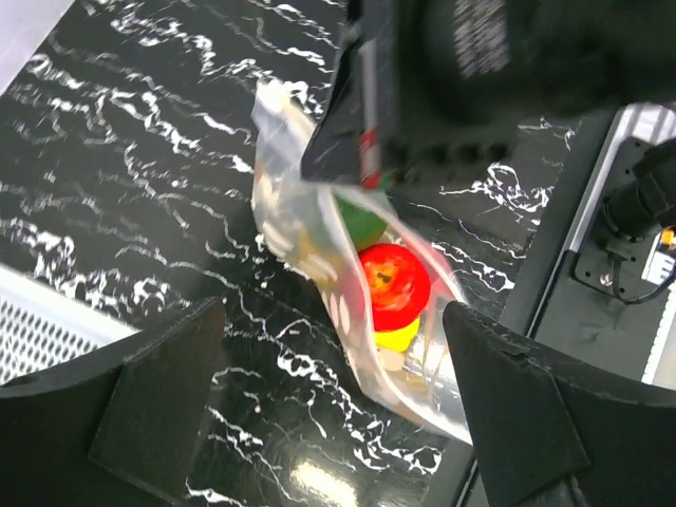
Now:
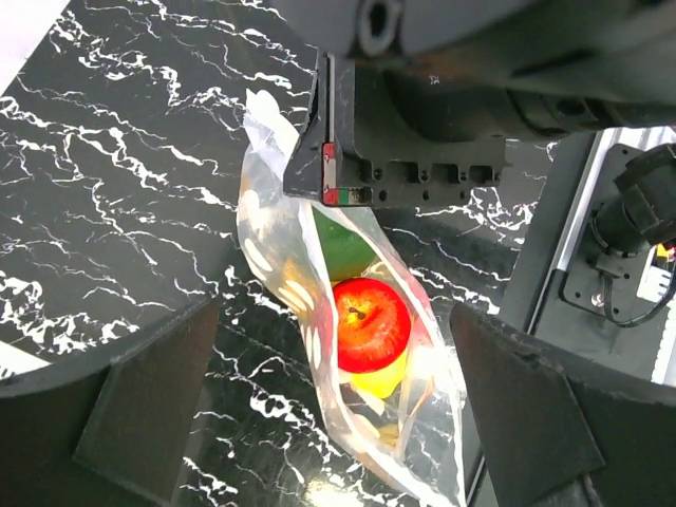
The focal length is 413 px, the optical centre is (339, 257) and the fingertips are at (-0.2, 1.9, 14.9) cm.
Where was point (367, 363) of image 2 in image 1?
[393, 322]
